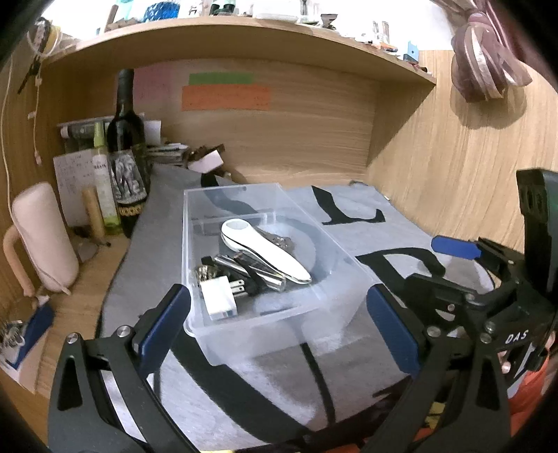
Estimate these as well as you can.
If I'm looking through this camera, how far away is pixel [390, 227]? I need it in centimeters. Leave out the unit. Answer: 42.3
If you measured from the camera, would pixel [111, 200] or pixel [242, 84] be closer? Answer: pixel [111, 200]
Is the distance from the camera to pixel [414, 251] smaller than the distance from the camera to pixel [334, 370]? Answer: No
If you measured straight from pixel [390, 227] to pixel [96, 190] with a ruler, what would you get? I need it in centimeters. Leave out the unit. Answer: 59.9
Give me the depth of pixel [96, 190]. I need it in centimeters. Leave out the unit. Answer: 28.1
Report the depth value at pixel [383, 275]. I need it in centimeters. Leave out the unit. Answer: 28.5
